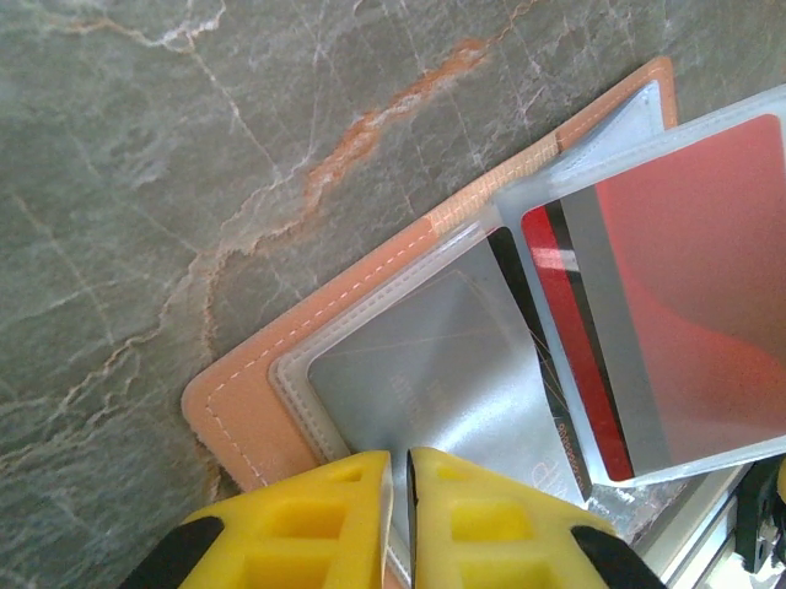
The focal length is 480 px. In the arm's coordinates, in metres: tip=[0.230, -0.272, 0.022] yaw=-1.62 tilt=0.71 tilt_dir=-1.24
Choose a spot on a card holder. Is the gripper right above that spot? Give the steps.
Card holder: pixel (235, 411)
Where the gripper would land: (381, 465)
Error right in the picture ≈ -0.027 m
Error up in the picture ≈ 0.017 m
Picture right, in the arm's axes = (cos(yaw), sin(yaw)) = (cos(-1.62), sin(-1.62)) = (-0.049, -0.999)
Picture up, in the arm's axes = (-sin(yaw), cos(yaw)) = (0.999, -0.049)
Move = error right * picture right + error up * picture up = -0.027 * (-0.049, -0.999) + 0.017 * (0.999, -0.049) = (0.018, 0.026) m
Goal = tip + move = (0.230, -0.272) + (0.018, 0.026) = (0.248, -0.246) m
Length of the move = sqrt(0.018^2 + 0.026^2) = 0.032 m
Lined up (within 0.02 m)? 0.032 >= 0.02, so no
